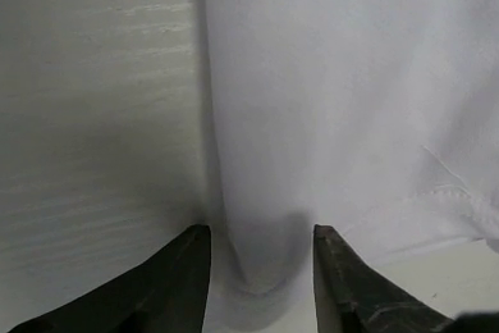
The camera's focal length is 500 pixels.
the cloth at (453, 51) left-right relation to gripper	right
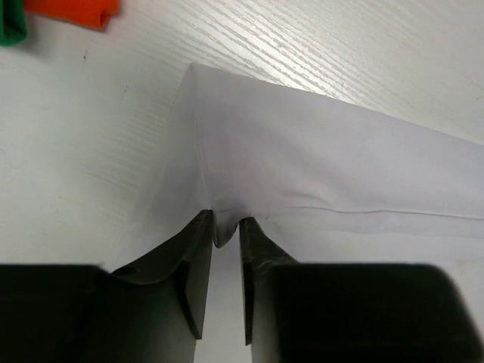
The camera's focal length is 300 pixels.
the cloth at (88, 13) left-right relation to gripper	left
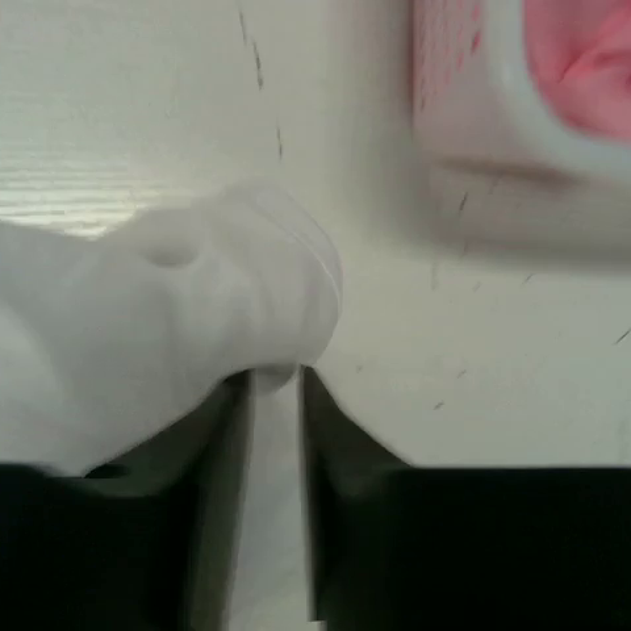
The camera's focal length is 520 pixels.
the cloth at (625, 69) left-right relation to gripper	right
